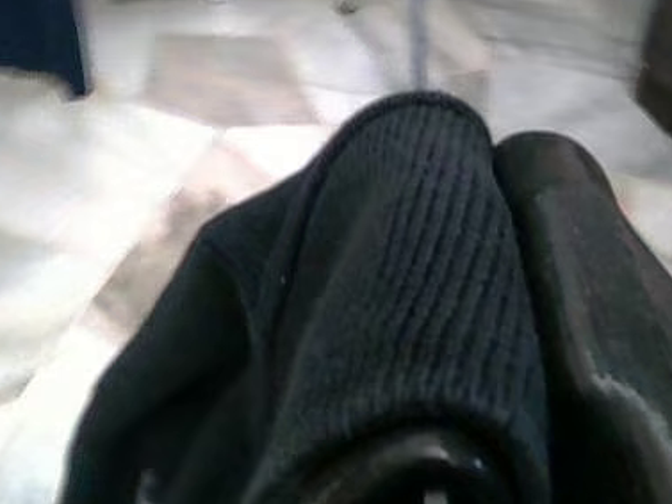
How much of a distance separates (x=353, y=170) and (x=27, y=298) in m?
0.942

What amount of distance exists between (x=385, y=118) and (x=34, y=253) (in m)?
0.982

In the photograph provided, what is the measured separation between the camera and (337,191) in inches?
3.00

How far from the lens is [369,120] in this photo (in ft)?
0.262

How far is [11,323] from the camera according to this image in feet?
2.989

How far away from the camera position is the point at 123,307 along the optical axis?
0.937m

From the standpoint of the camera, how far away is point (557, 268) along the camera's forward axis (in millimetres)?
65

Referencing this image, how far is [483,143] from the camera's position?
0.078 m

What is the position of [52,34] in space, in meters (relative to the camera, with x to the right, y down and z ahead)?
(-0.366, -0.282, 0.950)

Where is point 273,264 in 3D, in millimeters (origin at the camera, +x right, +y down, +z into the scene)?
(-7, 1, 84)

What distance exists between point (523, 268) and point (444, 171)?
0.012m

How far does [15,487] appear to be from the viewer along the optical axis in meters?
0.791

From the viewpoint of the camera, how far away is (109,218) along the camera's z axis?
1023mm
